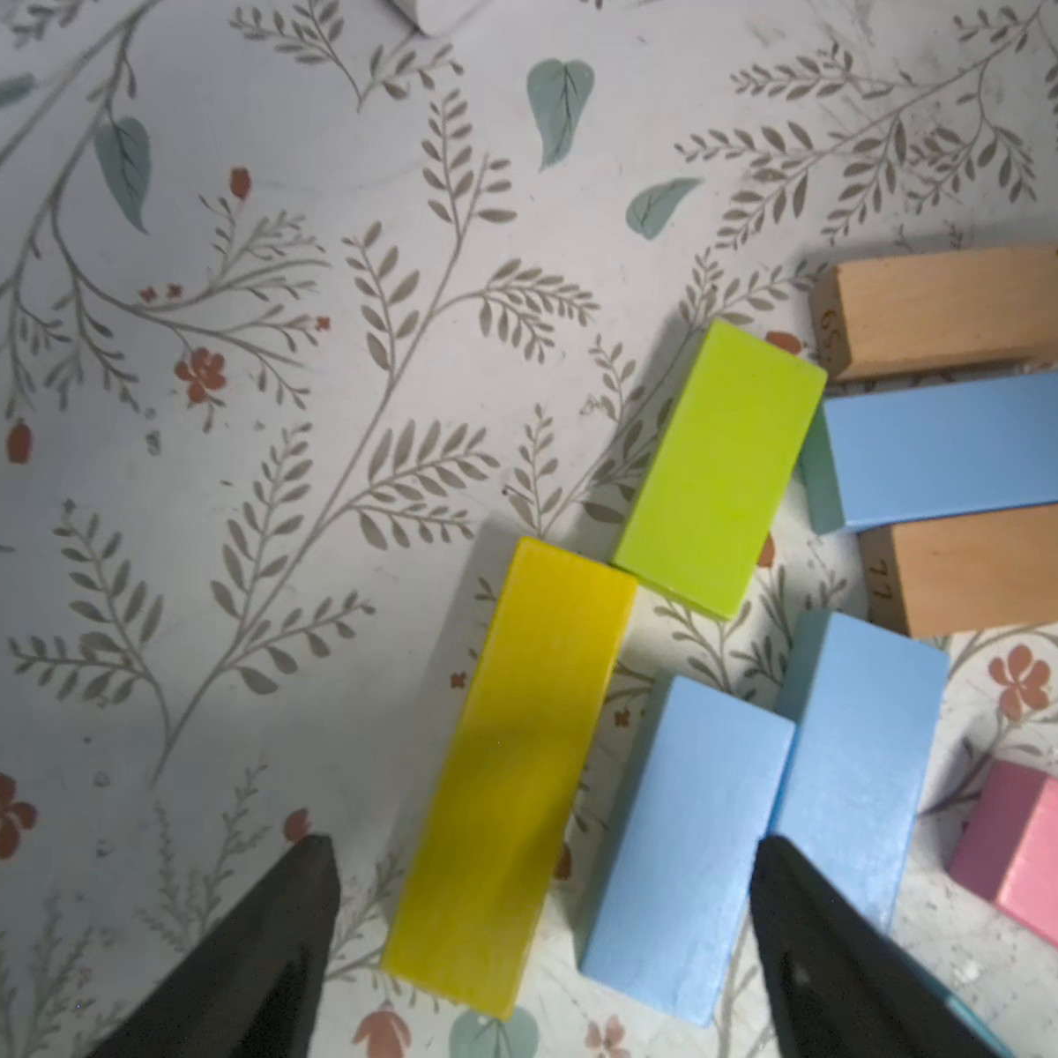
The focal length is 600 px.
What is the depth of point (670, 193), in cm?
16.1
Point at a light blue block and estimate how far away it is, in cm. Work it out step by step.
Location: (867, 681)
Edges: (789, 757), (923, 785)
Apparent size = √((923 - 789)² + (785 - 757)²) = 137 px
Physical size ≈ 3.0 cm
Distance from the camera = focal length × physical size / apparent size = 600 × 3.0 / 137 = 13.1 cm
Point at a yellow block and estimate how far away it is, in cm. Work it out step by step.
Location: (479, 879)
Edges: (447, 758), (574, 796)
Apparent size = √((574 - 447)² + (796 - 758)²) = 133 px
Physical size ≈ 2.8 cm
Distance from the camera = focal length × physical size / apparent size = 600 × 2.8 / 133 = 12.6 cm
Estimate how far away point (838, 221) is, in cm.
16.1
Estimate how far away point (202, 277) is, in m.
0.156
